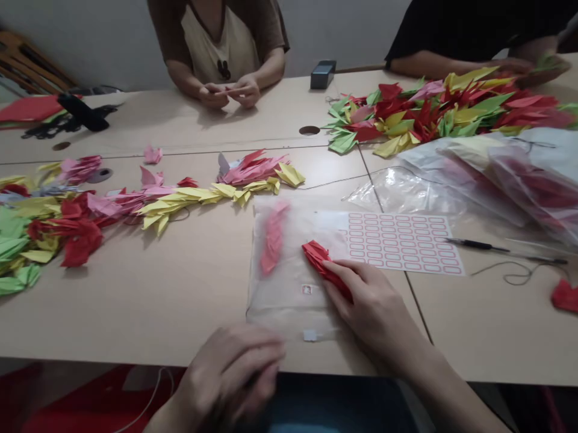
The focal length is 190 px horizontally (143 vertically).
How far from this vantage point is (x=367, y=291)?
0.658ft

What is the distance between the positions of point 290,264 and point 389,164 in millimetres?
335

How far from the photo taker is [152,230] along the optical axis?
33.2cm

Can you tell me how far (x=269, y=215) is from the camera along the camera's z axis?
1.021ft

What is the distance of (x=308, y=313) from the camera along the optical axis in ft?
0.82

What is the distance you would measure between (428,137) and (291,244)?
16.34 inches

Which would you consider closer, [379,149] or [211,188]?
[211,188]

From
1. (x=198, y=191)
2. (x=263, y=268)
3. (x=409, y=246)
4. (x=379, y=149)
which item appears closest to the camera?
(x=263, y=268)

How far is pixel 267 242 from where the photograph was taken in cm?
28.6

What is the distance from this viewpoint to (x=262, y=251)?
28.0 centimetres

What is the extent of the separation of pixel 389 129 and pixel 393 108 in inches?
3.27

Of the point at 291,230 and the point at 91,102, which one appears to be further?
the point at 91,102

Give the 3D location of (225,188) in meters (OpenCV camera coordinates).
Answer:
(-0.122, -0.071, 0.357)

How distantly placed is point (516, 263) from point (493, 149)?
218mm

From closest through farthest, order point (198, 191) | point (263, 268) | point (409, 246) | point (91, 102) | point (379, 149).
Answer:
point (263, 268) → point (409, 246) → point (198, 191) → point (379, 149) → point (91, 102)

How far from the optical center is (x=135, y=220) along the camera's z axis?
1.092 ft

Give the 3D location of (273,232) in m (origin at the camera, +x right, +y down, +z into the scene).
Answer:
(-0.025, 0.034, 0.295)

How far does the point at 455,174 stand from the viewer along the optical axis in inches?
13.77

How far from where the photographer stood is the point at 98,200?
0.36 metres

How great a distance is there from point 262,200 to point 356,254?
0.19m

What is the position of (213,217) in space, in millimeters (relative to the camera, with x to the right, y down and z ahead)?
(-142, 2, 344)

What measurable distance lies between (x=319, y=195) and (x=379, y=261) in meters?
0.18
